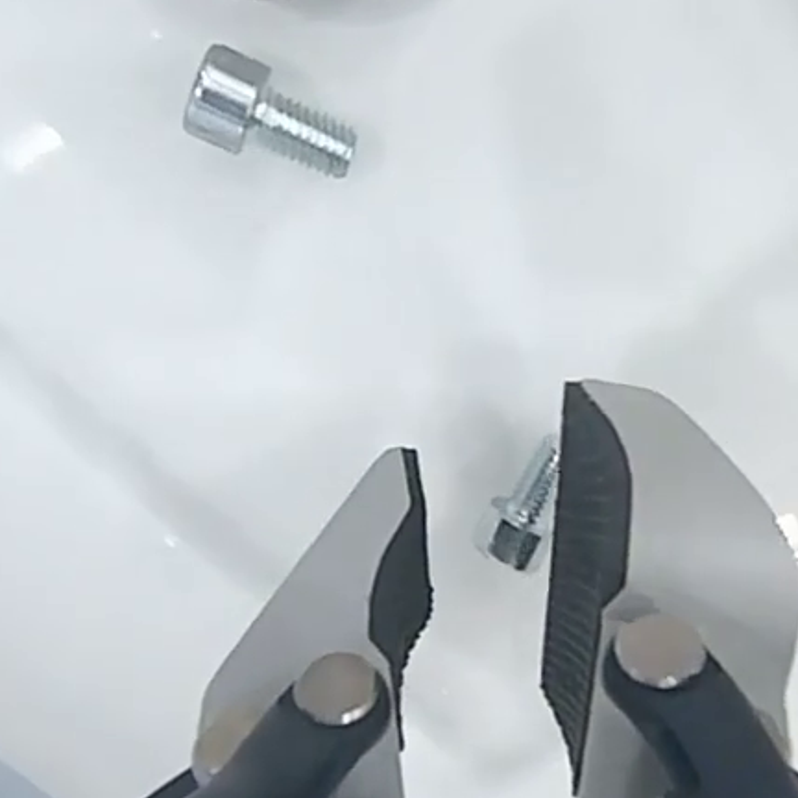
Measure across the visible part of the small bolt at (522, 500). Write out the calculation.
Actual span ≈ 2.2 cm
Edges: (510, 567), (532, 454)
Span in the image = sqrt((532 - 510)^2 + (567 - 454)^2) = 115 px
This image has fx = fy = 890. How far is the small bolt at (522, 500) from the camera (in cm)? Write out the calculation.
Depth = focal length * actual span / span in the image = 890 * 2.2 / 115 = 17.0 cm
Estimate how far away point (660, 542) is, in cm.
9.4
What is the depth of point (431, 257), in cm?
14.1
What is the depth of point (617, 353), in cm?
14.5
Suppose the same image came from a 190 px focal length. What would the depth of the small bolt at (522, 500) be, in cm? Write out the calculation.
Depth = focal length * actual span / span in the image = 190 * 2.2 / 115 = 3.6 cm
